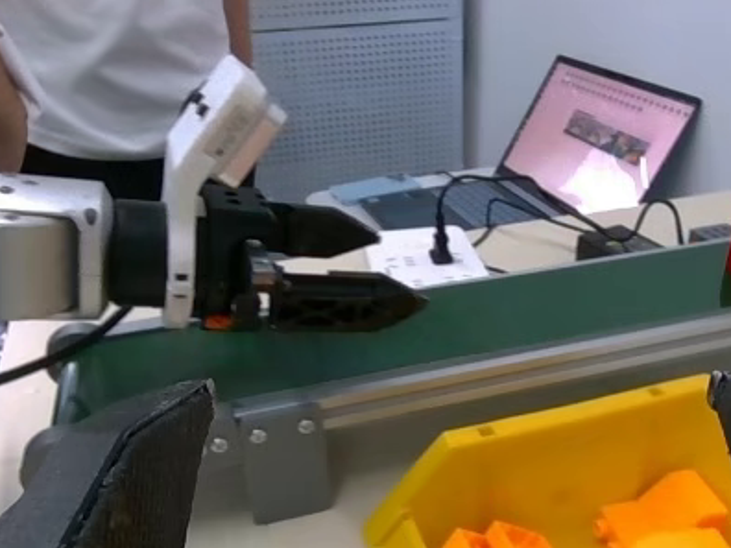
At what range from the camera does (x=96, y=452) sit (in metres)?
0.073

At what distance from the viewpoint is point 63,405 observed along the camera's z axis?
13.94 inches

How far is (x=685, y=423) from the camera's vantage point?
0.345m

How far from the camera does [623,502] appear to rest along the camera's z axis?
1.159 feet

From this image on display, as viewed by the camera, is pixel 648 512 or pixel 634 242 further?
pixel 634 242

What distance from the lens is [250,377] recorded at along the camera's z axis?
0.378 m

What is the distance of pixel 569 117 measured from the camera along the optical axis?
1.183 m

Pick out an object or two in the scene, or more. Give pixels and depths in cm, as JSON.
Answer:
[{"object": "laptop", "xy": [597, 130], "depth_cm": 111.2}, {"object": "person", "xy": [87, 13], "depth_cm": 90.6}]

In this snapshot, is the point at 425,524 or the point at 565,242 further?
the point at 565,242

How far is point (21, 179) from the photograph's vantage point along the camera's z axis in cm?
33.2

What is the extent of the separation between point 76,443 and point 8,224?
0.838 ft

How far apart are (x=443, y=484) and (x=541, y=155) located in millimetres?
976

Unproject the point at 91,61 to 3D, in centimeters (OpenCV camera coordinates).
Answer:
(-33.2, -25.7, 91.5)

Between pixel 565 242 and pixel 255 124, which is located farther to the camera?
pixel 565 242

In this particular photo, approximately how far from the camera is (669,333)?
0.408m

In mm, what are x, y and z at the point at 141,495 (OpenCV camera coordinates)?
(-23, 23, 74)

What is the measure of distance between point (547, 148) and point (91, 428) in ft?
3.944

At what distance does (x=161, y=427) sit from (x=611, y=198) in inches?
40.56
